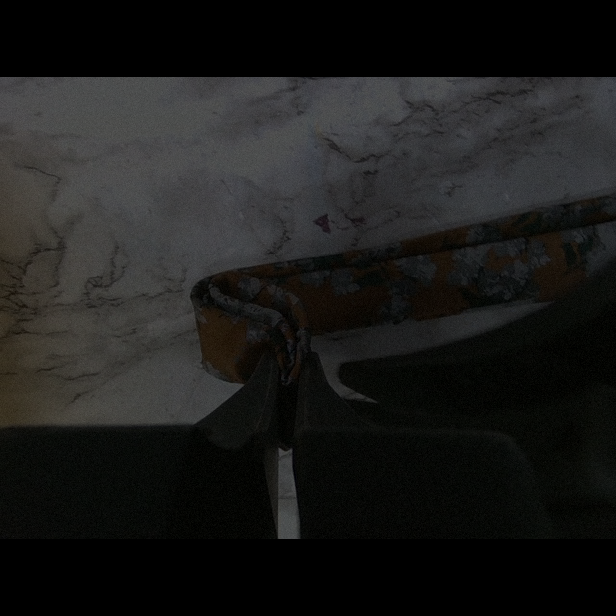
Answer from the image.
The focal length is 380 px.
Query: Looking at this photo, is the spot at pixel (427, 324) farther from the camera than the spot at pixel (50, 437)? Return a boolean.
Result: true
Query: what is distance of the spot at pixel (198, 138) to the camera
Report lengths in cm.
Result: 16.3 cm
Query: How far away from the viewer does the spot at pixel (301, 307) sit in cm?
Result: 15.2 cm
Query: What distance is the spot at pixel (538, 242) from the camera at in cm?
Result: 18.1 cm
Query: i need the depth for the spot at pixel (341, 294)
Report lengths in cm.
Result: 18.2 cm
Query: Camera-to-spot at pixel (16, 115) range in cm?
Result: 15.2 cm
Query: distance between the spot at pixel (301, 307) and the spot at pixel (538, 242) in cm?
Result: 12.2 cm
